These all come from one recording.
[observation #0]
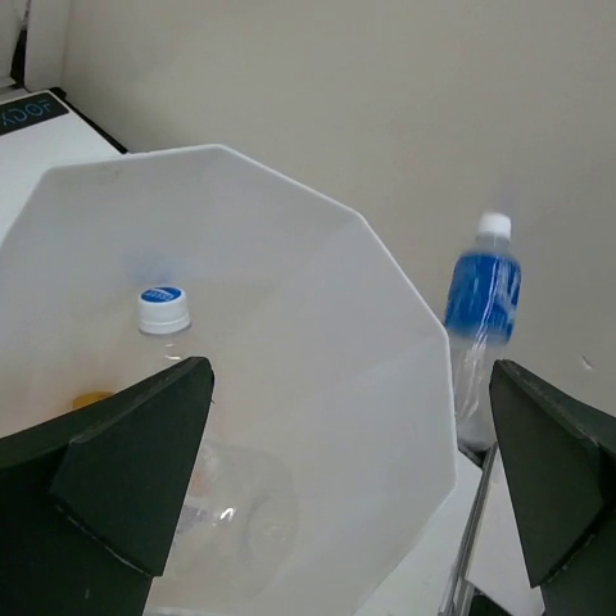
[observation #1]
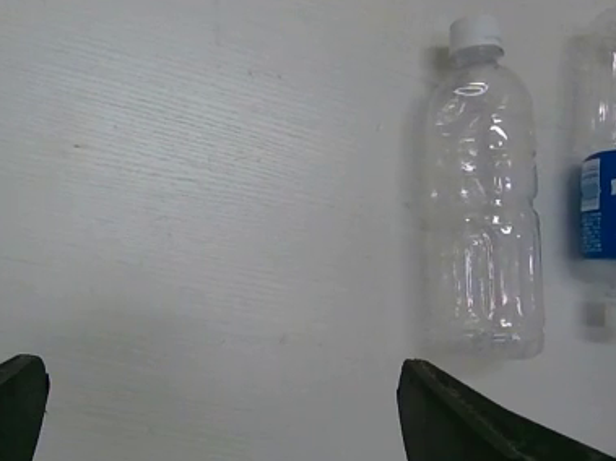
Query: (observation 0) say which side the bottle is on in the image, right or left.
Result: right
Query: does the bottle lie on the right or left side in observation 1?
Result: right
